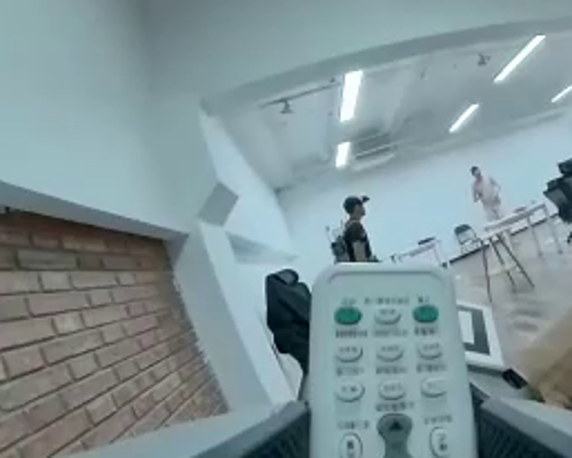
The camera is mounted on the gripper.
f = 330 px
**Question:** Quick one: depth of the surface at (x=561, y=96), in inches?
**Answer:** Roughly 130.1in from the viewpoint.

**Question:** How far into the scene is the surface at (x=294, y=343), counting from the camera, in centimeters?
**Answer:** The surface at (x=294, y=343) sits about 256.9cm away.

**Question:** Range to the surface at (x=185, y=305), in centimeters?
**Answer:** 163.6cm, roughly.

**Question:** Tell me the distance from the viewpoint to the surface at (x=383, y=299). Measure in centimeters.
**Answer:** The depth is 9.2cm.

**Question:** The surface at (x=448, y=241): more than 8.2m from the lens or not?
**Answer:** no

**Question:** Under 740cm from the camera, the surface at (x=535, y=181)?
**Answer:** yes

